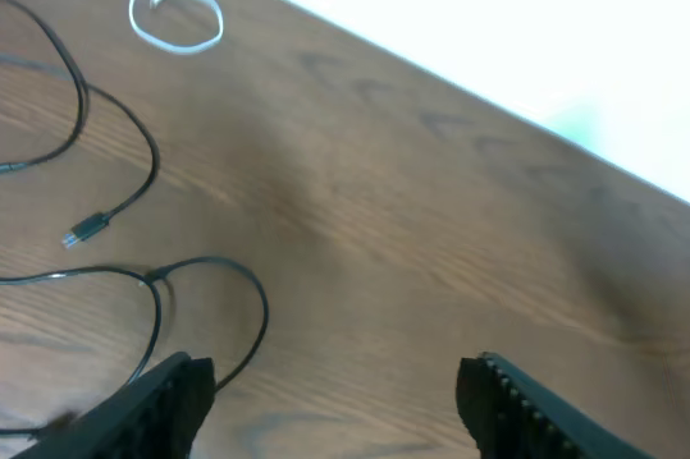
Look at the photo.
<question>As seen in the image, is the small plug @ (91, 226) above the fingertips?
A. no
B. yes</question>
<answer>B</answer>
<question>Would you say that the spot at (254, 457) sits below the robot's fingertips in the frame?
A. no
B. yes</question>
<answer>B</answer>
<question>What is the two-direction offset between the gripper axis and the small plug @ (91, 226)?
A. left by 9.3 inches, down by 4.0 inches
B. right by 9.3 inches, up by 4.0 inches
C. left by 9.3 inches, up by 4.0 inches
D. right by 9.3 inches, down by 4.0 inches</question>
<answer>A</answer>
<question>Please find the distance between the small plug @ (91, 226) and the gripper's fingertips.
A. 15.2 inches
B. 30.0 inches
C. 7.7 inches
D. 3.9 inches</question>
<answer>A</answer>
